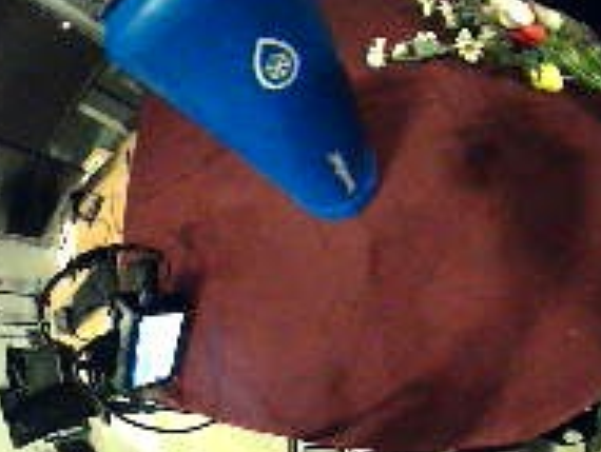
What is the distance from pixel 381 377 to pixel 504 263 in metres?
0.162

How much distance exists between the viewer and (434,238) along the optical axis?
0.212m

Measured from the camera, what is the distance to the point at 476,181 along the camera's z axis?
20.0 centimetres

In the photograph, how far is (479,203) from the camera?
0.196m

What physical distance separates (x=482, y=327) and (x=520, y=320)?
0.037 metres

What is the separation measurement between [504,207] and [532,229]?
3.4 cm

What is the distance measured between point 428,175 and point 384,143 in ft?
0.197

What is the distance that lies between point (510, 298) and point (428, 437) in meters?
0.160

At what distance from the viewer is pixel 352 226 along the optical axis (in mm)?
256

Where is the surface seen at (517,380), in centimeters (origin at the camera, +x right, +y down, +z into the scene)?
(19.8, 13.5, 14.3)

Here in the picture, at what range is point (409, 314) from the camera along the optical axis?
0.211m

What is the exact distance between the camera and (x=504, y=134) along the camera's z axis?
7.51 inches

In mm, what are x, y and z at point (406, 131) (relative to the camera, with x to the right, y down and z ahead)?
(112, -104, 245)

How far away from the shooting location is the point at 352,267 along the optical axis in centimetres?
24.8

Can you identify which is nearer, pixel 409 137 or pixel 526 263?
pixel 526 263

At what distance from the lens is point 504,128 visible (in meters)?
0.191

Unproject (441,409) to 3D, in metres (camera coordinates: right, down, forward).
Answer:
(0.135, 0.173, 0.172)

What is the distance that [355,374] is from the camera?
0.223 m

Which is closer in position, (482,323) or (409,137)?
(482,323)

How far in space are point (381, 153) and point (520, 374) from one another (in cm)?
26.3
